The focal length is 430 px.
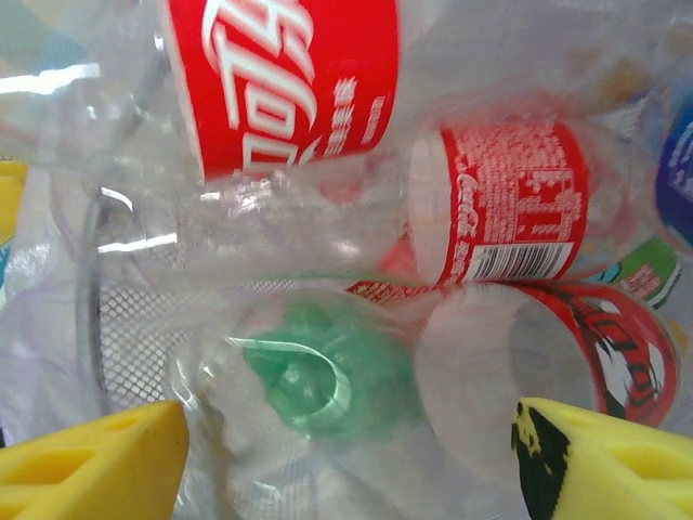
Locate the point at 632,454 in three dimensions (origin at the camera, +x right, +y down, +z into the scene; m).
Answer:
(0.048, 0.032, 0.069)

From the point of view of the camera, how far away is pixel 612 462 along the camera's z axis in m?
0.063

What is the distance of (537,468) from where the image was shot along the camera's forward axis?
82mm

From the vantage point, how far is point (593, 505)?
64 millimetres

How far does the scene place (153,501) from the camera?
3.11 inches

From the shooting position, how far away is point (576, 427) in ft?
0.243

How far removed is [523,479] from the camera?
0.290ft

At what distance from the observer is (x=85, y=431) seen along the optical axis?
0.076m

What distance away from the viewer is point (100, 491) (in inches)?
2.48

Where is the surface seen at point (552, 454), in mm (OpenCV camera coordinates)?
(38, 35, 76)

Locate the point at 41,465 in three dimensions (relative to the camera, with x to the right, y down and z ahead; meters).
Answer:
(-0.050, 0.034, 0.070)

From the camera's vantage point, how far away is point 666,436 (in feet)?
0.232
